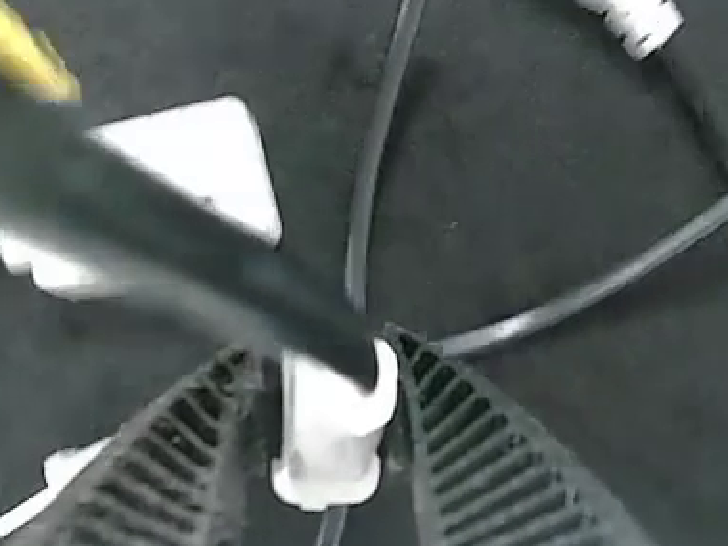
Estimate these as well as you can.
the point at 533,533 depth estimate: 0.092 metres
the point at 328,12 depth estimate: 0.209 metres
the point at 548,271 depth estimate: 0.196 metres
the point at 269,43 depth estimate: 0.208 metres
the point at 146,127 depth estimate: 0.189 metres
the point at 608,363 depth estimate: 0.192 metres
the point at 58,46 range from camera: 0.207 metres
